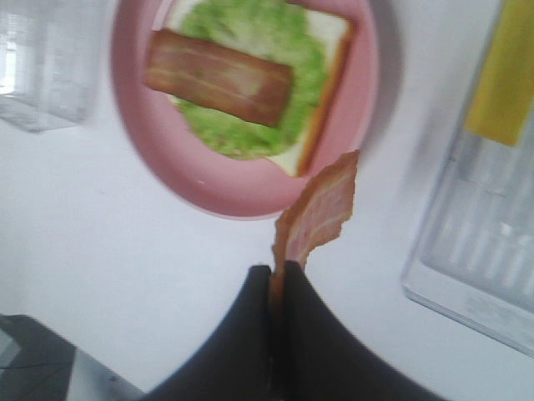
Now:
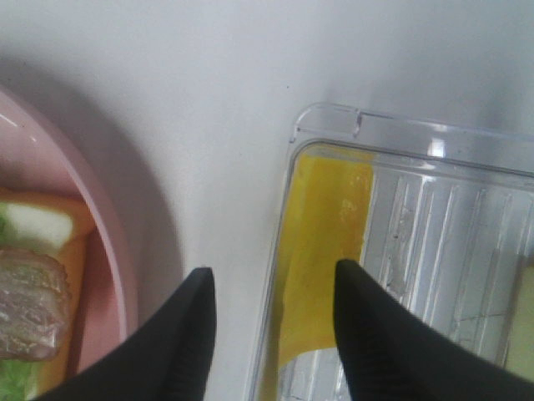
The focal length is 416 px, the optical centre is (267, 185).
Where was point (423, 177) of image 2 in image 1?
out of view
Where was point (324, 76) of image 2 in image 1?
out of view
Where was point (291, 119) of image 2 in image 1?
out of view
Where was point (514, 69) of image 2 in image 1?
out of view
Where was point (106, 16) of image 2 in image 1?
out of view
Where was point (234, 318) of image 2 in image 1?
[439, 120]
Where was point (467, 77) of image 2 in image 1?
out of view
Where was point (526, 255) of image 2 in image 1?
out of view
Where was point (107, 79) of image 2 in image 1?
out of view
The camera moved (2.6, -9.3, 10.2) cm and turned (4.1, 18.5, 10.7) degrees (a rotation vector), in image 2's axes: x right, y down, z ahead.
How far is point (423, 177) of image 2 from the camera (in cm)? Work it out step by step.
Match in image 1: out of view, so can't triangulate
Depth by eye: about 18.1 cm
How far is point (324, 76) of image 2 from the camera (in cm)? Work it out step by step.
Match in image 1: out of view, so can't triangulate
Depth by eye: about 17.8 cm
